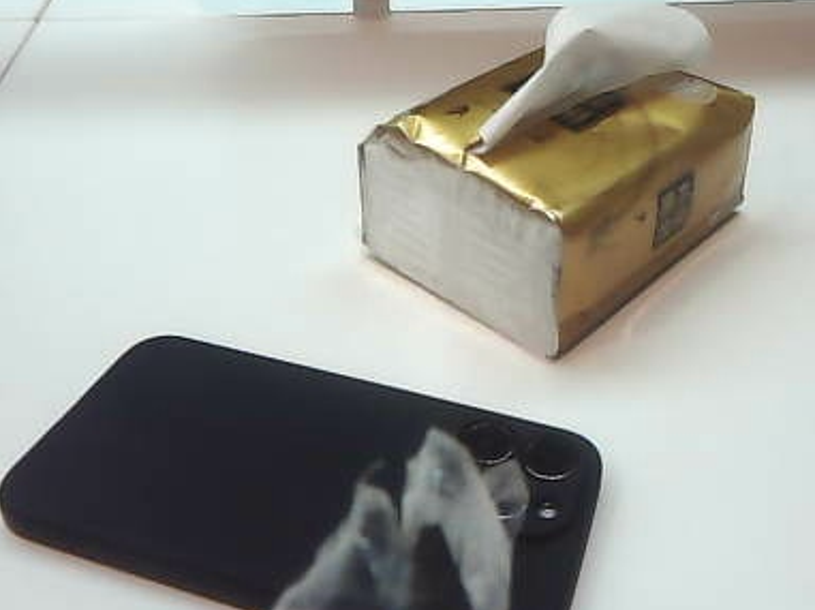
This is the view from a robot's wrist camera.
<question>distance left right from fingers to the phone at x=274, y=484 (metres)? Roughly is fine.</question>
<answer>Maybe 0.05 m to the left.</answer>
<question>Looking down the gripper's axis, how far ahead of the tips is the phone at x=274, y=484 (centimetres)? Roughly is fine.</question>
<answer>It's 13 cm.</answer>
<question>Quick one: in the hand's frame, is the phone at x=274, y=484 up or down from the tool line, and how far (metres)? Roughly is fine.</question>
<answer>It's 0.13 m down.</answer>
